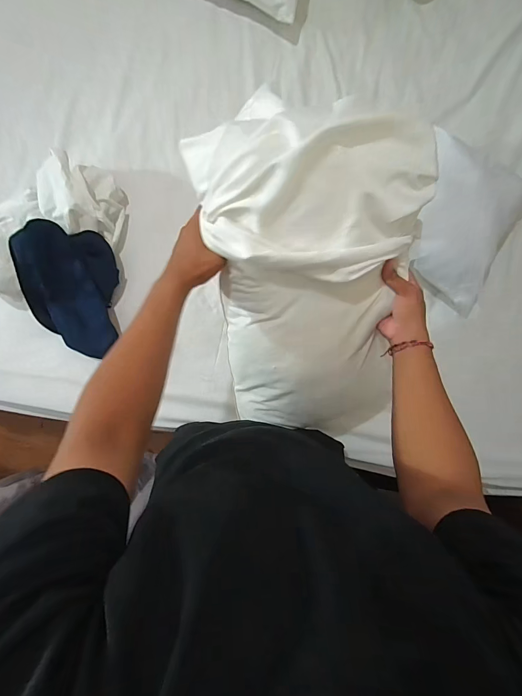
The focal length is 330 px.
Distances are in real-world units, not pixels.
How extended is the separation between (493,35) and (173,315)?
1.239 meters

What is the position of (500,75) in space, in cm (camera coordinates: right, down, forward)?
(66.3, -73.9, 94.6)

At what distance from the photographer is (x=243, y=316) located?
1.853 feet

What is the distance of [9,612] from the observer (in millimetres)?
172

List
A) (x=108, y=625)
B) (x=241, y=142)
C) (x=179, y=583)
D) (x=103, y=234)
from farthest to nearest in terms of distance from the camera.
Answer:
(x=103, y=234), (x=241, y=142), (x=179, y=583), (x=108, y=625)

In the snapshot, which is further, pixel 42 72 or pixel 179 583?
pixel 42 72

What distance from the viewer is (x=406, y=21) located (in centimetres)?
98.7

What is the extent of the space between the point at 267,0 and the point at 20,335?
3.470 ft

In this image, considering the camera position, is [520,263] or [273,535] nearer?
[273,535]

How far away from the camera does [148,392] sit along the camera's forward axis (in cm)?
42.8

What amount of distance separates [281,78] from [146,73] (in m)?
0.364

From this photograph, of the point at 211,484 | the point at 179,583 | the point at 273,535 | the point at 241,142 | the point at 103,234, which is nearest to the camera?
the point at 179,583

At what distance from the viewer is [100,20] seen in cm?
95.3

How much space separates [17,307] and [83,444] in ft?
2.190

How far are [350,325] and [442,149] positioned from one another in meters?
0.537

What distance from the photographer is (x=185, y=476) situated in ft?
1.159

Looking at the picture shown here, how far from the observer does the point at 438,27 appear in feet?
3.457

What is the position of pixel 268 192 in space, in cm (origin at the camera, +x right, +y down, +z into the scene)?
(1.2, -19.9, 44.7)

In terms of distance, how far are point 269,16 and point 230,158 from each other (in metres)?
0.786

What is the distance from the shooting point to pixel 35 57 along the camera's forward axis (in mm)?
956

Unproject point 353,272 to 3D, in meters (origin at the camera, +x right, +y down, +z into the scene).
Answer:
(0.138, -0.106, 0.491)

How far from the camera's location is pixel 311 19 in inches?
39.13

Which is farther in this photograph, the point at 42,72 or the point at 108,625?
the point at 42,72
